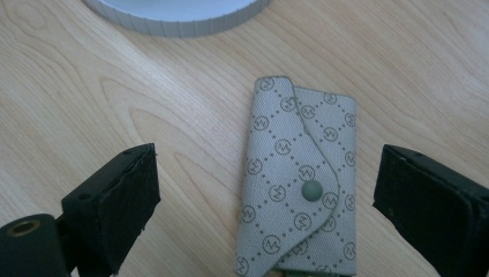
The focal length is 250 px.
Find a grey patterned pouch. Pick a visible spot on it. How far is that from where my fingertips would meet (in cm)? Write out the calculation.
Where the fingertips would meet: at (263, 152), depth ≈ 11.2 cm
Grey patterned pouch: at (295, 236), depth ≈ 11.9 cm
Forward = object depth − fingertip depth = 11.9 − 11.2 = 0.7 cm
Right of the fingertips ≈ 1.6 cm
Down from the fingertips ≈ 4.0 cm
Total distance = √(forward² + right² + down²) = √(0.7² + 1.6² + 4.0²) = 4.4 cm
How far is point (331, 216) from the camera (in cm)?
12.9
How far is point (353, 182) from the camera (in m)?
0.14
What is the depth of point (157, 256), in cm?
13.4
